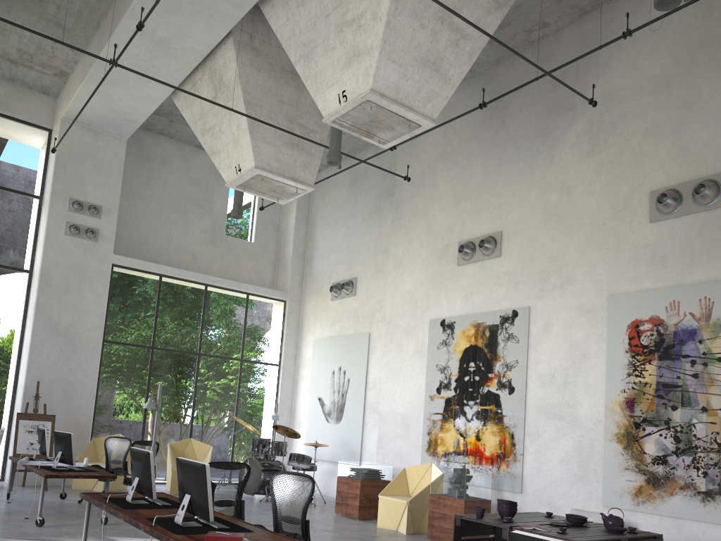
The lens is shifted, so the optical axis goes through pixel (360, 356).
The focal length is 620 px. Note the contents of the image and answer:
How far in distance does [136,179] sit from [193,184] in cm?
148

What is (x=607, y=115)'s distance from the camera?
947 centimetres

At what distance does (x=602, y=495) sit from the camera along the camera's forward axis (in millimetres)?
8724

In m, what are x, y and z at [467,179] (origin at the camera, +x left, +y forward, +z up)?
(-2.03, 11.70, 3.34)

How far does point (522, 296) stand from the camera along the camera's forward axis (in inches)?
406

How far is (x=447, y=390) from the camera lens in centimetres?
1138

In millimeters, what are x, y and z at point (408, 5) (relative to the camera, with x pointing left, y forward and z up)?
(-577, 7511, 4264)

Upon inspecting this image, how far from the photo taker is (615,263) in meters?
9.04

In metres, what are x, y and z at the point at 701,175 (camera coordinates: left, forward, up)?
(-4.52, 8.20, 2.40)

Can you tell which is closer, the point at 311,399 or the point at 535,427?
the point at 535,427

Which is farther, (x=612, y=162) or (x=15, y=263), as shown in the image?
(x=15, y=263)

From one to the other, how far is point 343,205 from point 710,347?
398 inches

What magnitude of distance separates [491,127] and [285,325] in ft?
24.7

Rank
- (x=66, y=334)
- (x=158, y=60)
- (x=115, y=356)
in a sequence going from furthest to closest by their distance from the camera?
(x=115, y=356) > (x=66, y=334) > (x=158, y=60)

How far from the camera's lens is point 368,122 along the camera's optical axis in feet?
28.5

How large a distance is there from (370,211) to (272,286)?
386 centimetres

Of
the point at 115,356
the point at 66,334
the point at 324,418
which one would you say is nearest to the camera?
the point at 66,334

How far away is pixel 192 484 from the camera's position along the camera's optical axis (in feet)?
17.3

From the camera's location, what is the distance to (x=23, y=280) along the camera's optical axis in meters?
25.2

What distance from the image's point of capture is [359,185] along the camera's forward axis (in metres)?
15.4

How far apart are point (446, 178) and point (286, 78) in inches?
140

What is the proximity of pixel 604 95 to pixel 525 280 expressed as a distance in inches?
120

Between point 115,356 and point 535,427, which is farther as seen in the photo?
point 115,356
